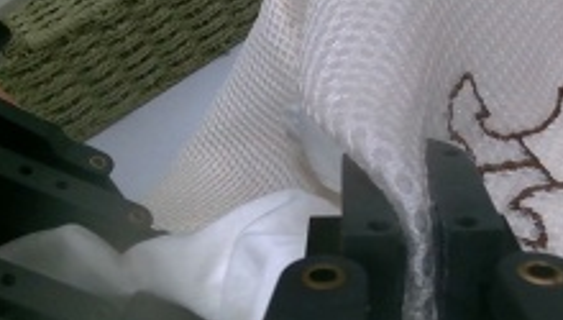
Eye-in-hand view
Point (57, 88): more than 10 centimetres from the lens or not? Reply YES or NO. YES
Give the depth of point (42, 75) relative to the camera. 31.6 centimetres
Could you tell me how far apart point (57, 88) and point (193, 101) really are? 7.6 centimetres
What's the straight distance from point (47, 264) over to point (154, 136)? 18.9 centimetres
Tell me the distance between the camera and point (103, 282). 16.0 centimetres
